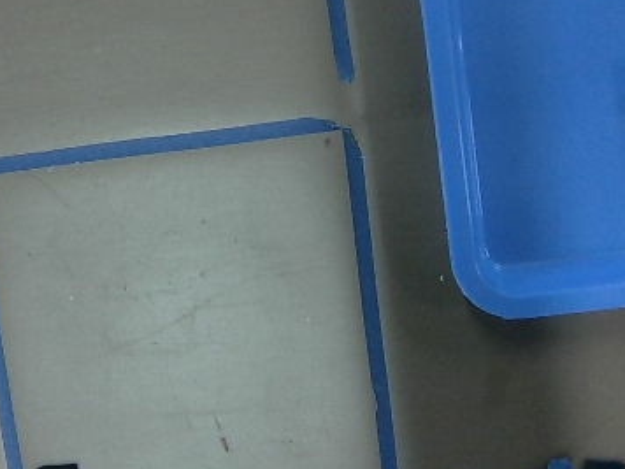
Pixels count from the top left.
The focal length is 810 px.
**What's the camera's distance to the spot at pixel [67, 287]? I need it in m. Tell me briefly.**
That's 0.511 meters.

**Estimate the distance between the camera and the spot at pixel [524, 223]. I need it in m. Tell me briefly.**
About 0.496 meters.

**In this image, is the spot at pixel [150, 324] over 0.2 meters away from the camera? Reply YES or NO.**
YES

